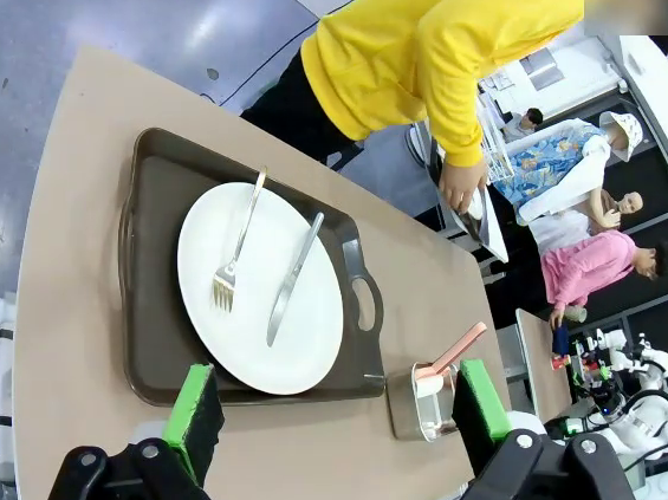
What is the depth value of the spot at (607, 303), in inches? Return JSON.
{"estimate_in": 164.1}

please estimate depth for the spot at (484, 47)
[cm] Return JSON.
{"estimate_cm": 63.7}

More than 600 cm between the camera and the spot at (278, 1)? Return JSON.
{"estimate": false}

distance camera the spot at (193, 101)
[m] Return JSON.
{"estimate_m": 0.530}

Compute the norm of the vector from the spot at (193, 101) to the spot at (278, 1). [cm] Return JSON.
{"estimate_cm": 274.8}

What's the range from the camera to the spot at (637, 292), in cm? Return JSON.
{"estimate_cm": 394.7}

